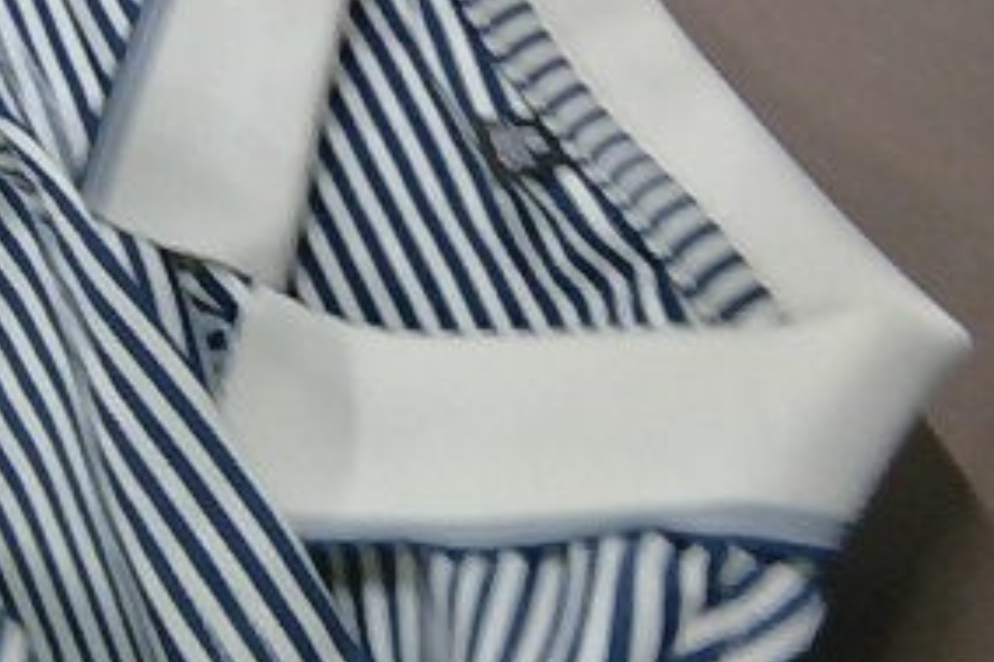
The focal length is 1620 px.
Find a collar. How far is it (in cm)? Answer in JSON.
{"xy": [754, 436], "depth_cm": 24.7}
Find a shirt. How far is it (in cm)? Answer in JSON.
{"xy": [15, 401], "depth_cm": 30.9}
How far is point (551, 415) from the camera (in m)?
0.269
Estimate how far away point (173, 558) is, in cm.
27.9
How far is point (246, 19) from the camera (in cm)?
31.0
